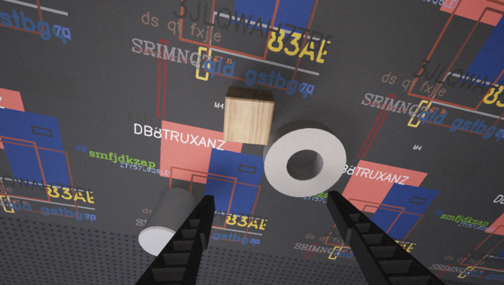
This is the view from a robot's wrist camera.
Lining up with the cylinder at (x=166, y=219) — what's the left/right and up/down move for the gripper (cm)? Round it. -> 8 centimetres left and 5 centimetres down.
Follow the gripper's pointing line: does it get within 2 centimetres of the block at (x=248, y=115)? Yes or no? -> No.
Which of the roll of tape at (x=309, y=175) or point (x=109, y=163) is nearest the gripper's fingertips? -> The roll of tape at (x=309, y=175).
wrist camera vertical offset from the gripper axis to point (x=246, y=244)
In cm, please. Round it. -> 13 centimetres down.
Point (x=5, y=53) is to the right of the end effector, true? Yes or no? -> No.
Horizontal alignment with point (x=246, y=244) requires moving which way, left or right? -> Left.
